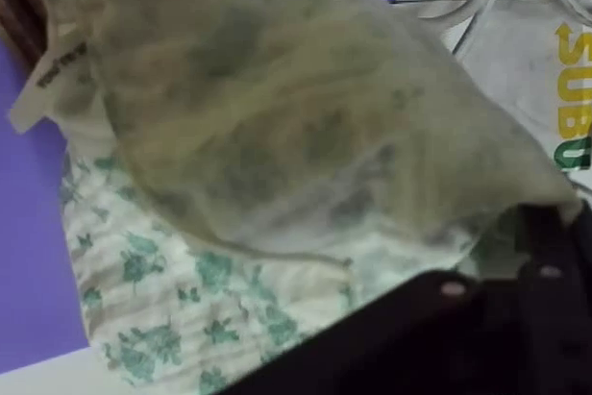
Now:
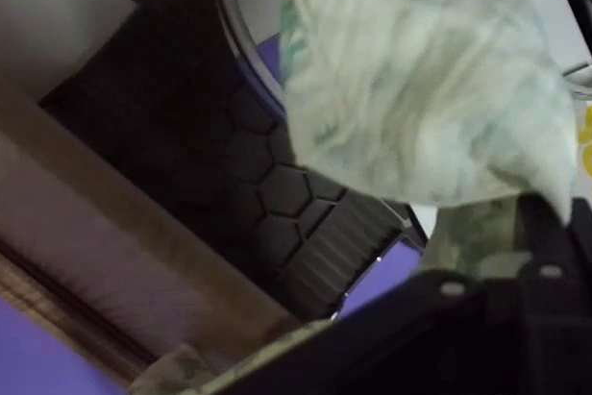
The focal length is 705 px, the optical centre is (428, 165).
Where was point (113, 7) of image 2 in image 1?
out of view
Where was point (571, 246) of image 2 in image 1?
on the gripper
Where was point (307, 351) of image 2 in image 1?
on the gripper
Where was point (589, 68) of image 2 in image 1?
out of view
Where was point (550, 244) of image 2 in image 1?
on the gripper
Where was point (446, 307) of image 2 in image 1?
on the gripper
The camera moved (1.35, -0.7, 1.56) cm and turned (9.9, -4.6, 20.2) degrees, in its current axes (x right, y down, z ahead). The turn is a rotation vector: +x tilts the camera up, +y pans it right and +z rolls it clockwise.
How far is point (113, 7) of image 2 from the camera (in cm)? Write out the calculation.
Same point in image 1: out of view, so can't triangulate
Depth by eye ≈ 38.5 cm
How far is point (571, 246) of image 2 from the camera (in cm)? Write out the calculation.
Same point in image 1: it moves with the camera, so can't triangulate
Depth by eye ≈ 14.2 cm
